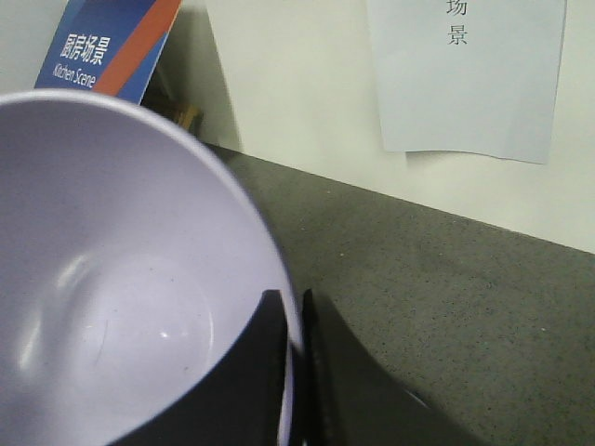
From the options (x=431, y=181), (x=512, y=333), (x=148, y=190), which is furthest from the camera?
(x=431, y=181)

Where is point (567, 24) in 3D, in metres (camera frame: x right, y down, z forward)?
(0.254, -0.173, 0.449)

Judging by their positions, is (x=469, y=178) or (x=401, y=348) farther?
(x=469, y=178)

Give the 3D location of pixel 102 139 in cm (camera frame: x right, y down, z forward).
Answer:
(-5.6, -1.9, 13.3)

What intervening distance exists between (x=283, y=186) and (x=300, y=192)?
47 mm

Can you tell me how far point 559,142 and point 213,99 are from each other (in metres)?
0.644

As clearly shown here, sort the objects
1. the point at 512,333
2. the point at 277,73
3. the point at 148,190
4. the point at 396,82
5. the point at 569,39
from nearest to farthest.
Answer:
the point at 148,190
the point at 569,39
the point at 512,333
the point at 396,82
the point at 277,73

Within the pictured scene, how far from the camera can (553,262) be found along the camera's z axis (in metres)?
0.570

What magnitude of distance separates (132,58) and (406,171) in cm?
50.4

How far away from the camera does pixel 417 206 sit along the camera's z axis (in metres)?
0.718

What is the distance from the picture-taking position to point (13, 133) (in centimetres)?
12.8

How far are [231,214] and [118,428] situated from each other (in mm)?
78

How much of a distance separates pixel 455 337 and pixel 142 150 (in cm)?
46.3

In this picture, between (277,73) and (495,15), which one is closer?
(495,15)

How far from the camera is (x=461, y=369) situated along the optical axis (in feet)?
1.579

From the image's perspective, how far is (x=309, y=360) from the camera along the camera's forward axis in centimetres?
9.6

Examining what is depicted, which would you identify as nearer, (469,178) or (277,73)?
(469,178)

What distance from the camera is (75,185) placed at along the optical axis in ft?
0.484

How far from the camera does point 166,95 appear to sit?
1.057 metres

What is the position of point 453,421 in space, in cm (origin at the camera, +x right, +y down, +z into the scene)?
(14.3, 20.1, 44.0)

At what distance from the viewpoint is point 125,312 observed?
0.159m

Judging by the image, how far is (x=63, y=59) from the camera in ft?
3.383

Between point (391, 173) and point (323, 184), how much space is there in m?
0.145
